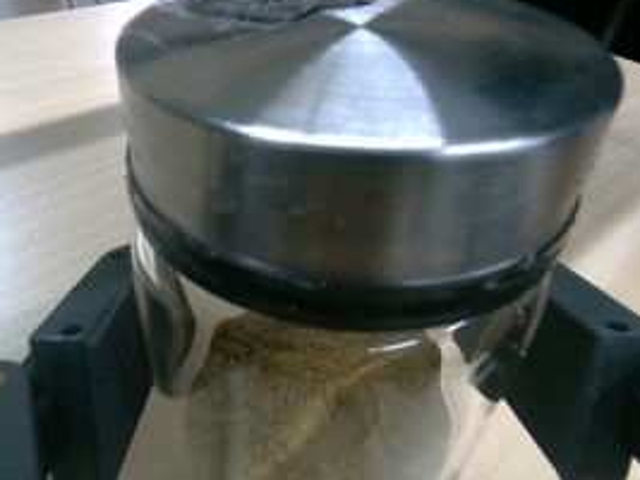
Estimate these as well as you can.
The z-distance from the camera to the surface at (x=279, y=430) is seven centimetres.
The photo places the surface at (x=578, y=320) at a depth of eight centimetres.
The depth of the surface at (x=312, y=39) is six centimetres.
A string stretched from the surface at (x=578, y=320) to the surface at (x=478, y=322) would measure three centimetres.
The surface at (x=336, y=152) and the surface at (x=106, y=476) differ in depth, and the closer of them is the surface at (x=336, y=152).
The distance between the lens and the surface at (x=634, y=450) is eight centimetres.
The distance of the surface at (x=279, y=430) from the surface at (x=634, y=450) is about five centimetres.
